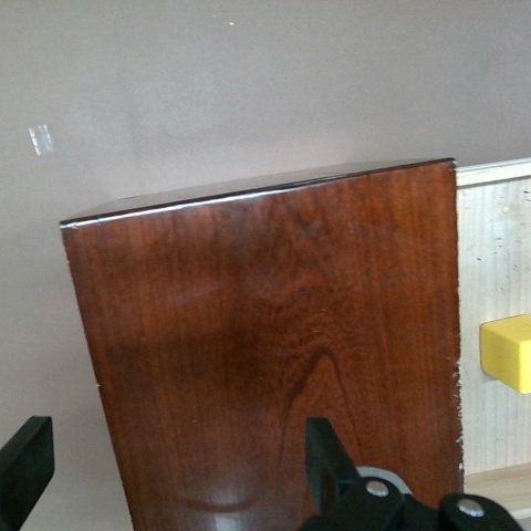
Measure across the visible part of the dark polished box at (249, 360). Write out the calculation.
Physical size ≈ 25.3 cm
Edges: (98, 382), (458, 332)
Apparent size = √((458 − 98)² + (382 − 332)²) = 363 px
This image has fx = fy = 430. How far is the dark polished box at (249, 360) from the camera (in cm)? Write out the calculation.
Distance from the camera = focal length × physical size ÷ apparent size = 430 × 25.3 ÷ 363 = 30.0 cm
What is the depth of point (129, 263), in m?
0.277
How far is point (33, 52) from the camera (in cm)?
43.5
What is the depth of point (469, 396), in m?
0.415
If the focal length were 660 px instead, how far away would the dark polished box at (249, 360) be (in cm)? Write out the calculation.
Distance from the camera = focal length × physical size ÷ apparent size = 660 × 25.3 ÷ 363 = 46.0 cm
